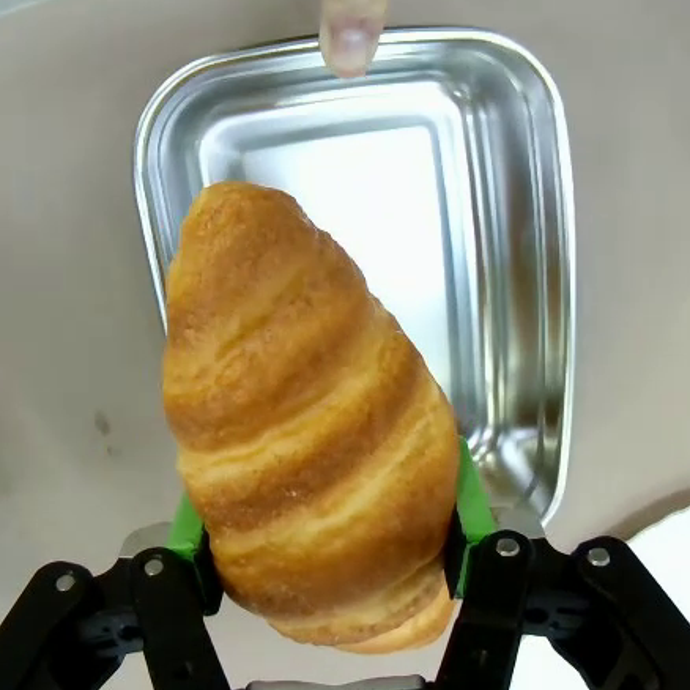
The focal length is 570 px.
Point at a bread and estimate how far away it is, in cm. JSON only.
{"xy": [312, 419], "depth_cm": 10.3}
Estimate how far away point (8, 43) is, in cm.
18.3
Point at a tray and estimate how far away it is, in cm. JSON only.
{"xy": [432, 159], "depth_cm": 20.5}
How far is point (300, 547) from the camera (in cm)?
10.3
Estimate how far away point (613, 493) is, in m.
0.268
